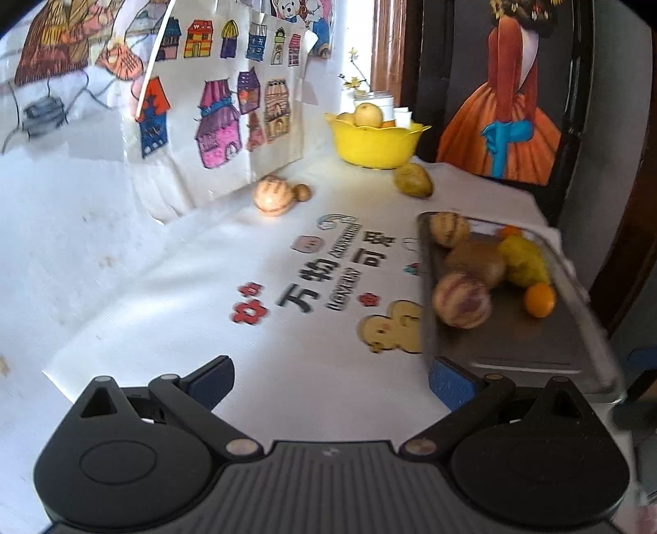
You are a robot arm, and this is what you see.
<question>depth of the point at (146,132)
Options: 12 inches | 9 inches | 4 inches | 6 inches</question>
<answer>9 inches</answer>
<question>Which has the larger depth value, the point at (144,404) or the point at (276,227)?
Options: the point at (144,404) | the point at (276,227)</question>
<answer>the point at (276,227)</answer>
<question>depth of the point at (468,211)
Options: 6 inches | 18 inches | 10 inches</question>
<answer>18 inches</answer>
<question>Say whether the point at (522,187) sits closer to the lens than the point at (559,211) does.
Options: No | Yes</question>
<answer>Yes</answer>
